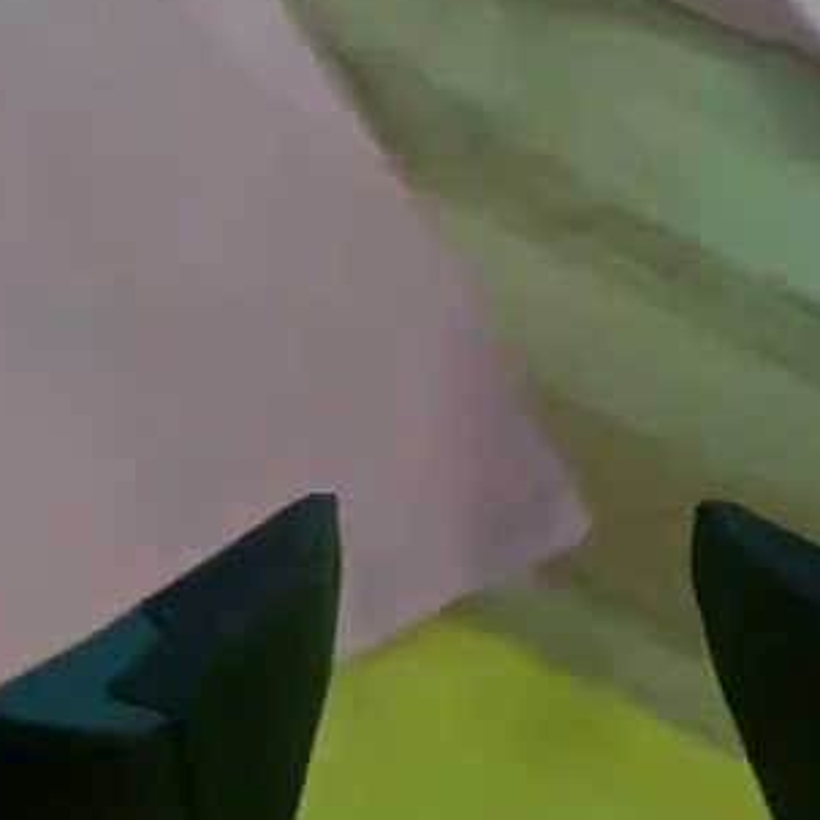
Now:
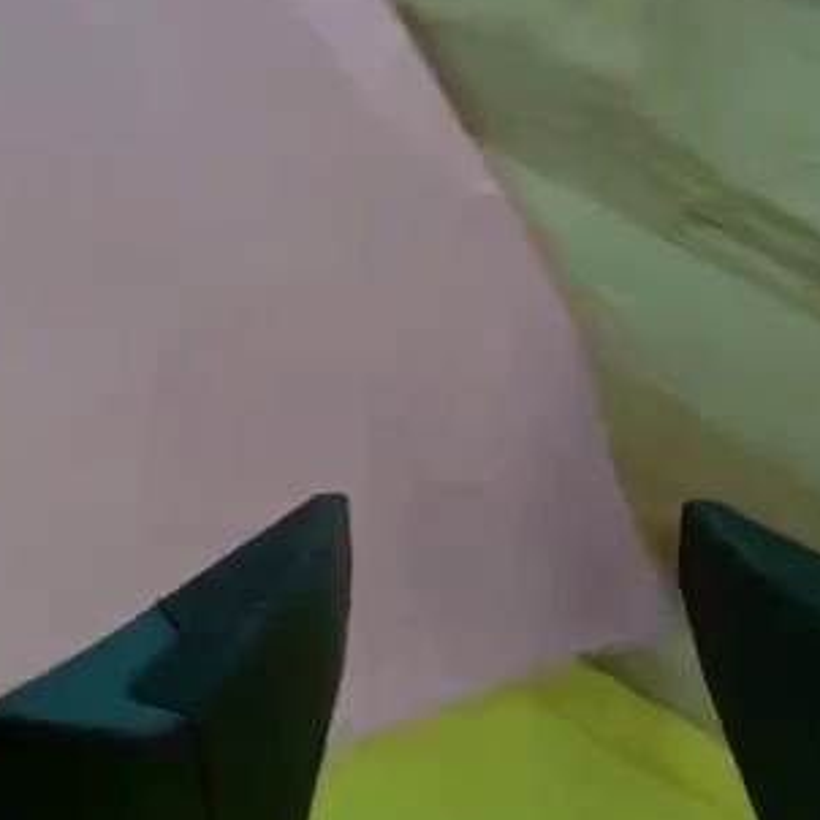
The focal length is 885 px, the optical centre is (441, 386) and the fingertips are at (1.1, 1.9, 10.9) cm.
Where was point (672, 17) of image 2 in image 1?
[546, 51]
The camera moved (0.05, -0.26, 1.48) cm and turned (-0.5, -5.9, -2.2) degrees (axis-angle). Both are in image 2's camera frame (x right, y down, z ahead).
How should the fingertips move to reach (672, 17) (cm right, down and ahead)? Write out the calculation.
Same point in image 1: (546, 51)
Lens distortion: small
With the camera's turn undone = (546, 51) rotated by (0.5, 5.9, 2.2) degrees = (654, 42)
Parallax in y = 42 - 17 = 25 px
Pixels from centre = 42 - 386 = -344 px
Depth = (focal length × move down - pixels from centre × move ahead) / parallax = (885 × (-0.26) - (-344) × 1.48) / 25 = (-230.1 - (-509.12)) / 25 = 279.02 / 25 = 11.2 cm
Right of the camera = (x - centre x) × depth / focal length = (672 - 441) × 11.2 / 885 = 2.9 cm
Down from the camera = (y - centre y) × depth / focal length = (17 - 386) × 11.2 / 885 = -4.7 cm
From the fingertips = (right, down, depth) - fingertips = (2.9, -4.7, 11.2) - (1.1, 1.9, 10.9) = (1.8, -6.6, 0.3) cm
Between the fingers? no
